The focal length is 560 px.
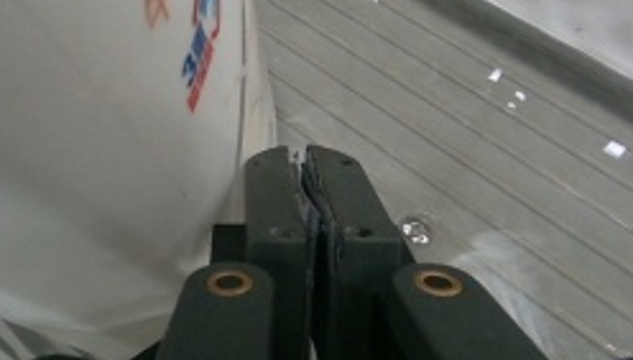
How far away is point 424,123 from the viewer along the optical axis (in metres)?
0.16

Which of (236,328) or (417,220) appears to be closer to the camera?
(236,328)

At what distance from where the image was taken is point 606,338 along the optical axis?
14.3 centimetres

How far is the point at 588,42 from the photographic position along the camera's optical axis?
165mm

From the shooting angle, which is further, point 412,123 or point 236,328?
point 412,123

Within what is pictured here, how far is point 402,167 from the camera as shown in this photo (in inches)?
6.19

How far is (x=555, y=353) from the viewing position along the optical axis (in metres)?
0.14

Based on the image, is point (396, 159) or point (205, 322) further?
point (396, 159)

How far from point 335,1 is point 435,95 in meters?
0.04

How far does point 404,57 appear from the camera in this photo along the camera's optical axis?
16.9 centimetres

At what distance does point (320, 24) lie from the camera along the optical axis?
173 mm

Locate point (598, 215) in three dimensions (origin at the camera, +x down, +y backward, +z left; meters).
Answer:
(0.009, -0.153, -0.072)

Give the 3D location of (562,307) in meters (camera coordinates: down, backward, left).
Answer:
(0.031, -0.145, -0.060)

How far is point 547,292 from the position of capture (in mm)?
146

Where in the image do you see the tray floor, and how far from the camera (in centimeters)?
(504, 172), 15.7 centimeters

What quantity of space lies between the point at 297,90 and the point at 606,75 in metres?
0.09

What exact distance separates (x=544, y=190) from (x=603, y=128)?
0.03 meters

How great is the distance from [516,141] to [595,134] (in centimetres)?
2.1
